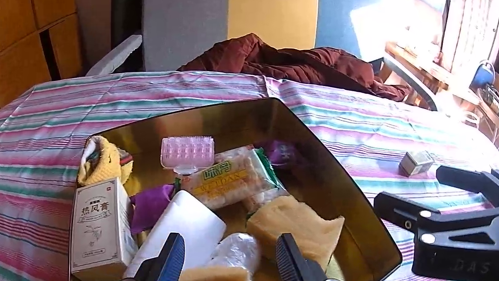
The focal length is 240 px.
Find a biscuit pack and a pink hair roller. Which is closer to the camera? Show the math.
Biscuit pack: pixel (231, 181), depth: about 24.3 cm
Pink hair roller: pixel (189, 152), depth: about 28.3 cm
Compare the depths: 24.3 < 28.3
Closer to the camera: biscuit pack
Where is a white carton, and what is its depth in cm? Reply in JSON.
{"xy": [100, 226], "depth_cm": 18.3}
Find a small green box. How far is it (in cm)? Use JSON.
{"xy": [415, 163], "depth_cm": 29.4}
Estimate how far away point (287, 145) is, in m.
0.29
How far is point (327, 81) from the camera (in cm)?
57.4
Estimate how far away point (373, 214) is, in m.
0.20
